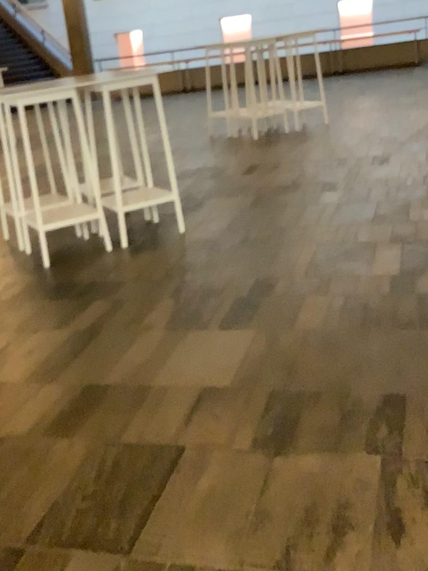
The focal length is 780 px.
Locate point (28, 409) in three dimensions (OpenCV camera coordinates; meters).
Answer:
(-0.77, 0.51, 3.27)

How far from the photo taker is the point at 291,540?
2.30m

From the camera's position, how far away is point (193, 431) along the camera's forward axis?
2.96 meters

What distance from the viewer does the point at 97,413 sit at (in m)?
3.18

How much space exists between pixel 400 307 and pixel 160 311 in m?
1.24

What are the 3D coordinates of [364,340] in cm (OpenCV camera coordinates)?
(66, 24, 357)

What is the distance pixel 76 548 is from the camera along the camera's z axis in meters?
2.37

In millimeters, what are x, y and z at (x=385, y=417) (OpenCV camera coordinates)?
(613, 467, 2917)

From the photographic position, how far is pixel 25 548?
2.39 m

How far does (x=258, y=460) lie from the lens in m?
2.73

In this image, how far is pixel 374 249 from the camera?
15.5 feet

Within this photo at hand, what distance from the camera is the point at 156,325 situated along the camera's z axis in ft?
13.2

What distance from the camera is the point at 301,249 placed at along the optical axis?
16.1 feet

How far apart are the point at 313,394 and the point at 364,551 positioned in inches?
37.7
